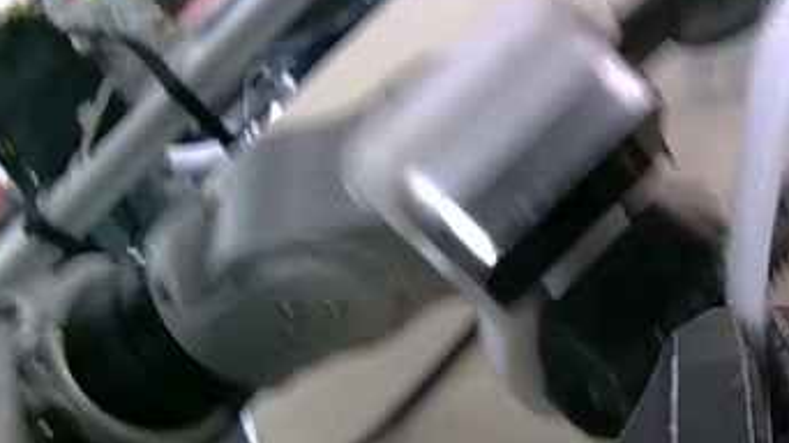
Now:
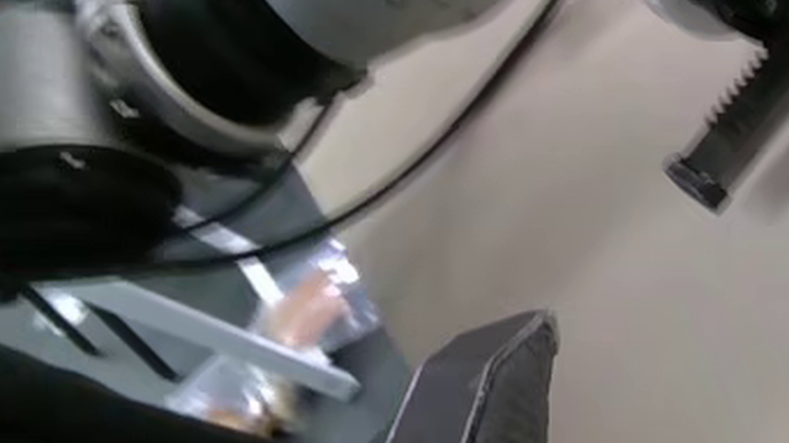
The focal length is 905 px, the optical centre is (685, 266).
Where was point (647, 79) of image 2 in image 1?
hidden
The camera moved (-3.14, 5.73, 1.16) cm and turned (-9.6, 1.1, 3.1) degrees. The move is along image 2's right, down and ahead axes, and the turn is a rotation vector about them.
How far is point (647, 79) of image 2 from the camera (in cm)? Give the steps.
In image 1: hidden, so can't triangulate
Depth by eye ≈ 27.8 cm
